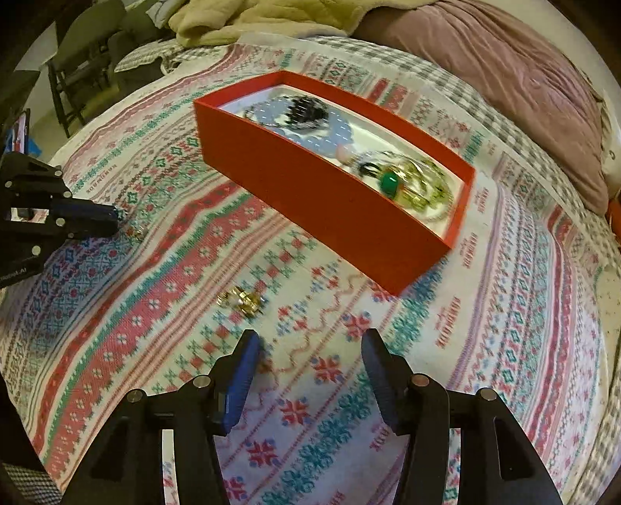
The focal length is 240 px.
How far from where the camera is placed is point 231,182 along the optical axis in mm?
163

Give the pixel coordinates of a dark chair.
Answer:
(79, 68)

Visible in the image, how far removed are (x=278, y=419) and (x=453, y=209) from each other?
0.147 m

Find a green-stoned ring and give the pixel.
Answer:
(389, 182)

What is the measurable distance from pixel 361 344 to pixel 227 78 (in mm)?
362

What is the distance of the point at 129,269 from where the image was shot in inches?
4.76

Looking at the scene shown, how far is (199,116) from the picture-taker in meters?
0.133

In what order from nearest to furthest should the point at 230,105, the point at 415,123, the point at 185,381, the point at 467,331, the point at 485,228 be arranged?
the point at 185,381 < the point at 467,331 < the point at 230,105 < the point at 485,228 < the point at 415,123

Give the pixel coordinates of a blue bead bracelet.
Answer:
(338,132)

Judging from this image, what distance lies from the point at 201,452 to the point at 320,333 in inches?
3.35

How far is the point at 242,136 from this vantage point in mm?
123

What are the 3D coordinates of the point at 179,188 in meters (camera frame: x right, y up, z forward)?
(-0.096, 0.049, 0.154)

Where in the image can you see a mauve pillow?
(506, 76)

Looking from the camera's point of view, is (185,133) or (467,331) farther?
(185,133)

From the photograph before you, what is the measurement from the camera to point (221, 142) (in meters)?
0.140

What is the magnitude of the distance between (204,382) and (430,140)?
0.187 meters

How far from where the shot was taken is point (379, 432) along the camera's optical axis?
3.72 inches

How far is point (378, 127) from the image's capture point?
0.155m

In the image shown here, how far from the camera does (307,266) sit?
0.447ft

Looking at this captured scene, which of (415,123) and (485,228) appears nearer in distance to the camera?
(485,228)

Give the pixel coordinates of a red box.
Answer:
(310, 201)

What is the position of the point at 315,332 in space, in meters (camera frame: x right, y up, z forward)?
(0.002, -0.041, 0.119)
